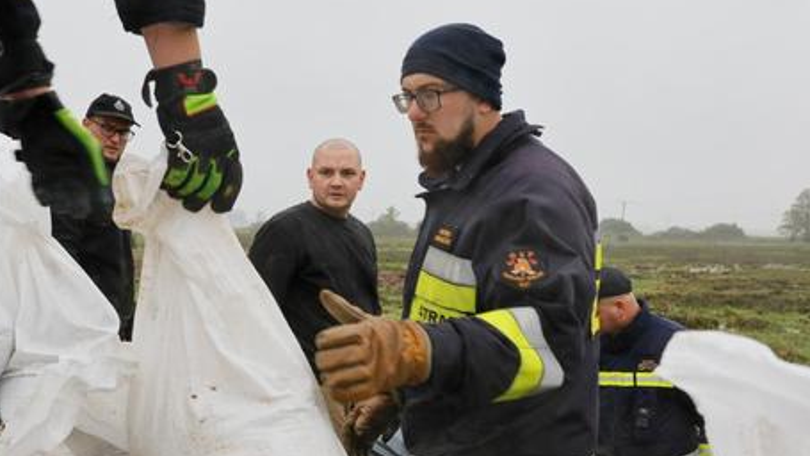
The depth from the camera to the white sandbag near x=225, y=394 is 1.57 m.
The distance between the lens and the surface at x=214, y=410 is 1.56 m.
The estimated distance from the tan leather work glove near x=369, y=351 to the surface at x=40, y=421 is 0.56 m.
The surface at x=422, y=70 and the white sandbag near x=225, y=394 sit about 0.68 m from each other.
